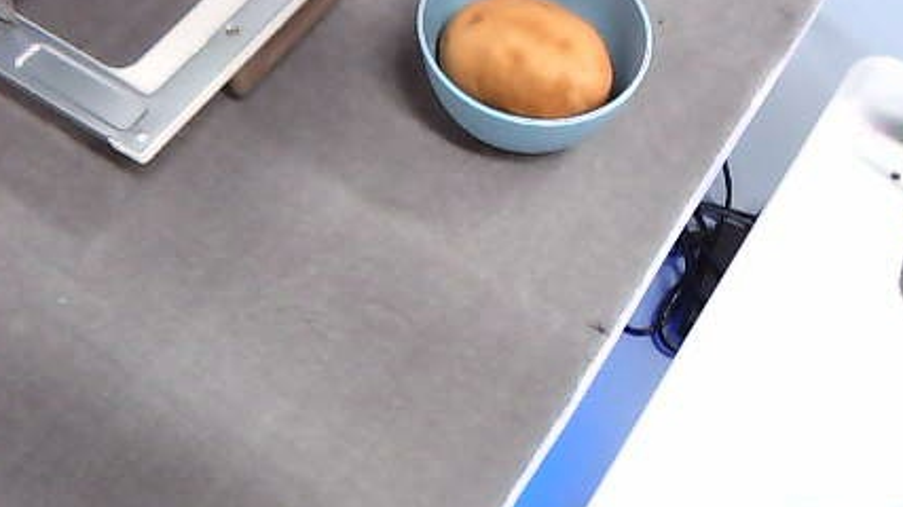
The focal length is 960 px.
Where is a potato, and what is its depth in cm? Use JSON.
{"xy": [519, 51], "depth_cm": 48.2}
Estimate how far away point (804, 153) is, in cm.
53.8
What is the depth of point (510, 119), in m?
0.47
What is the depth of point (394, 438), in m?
0.45
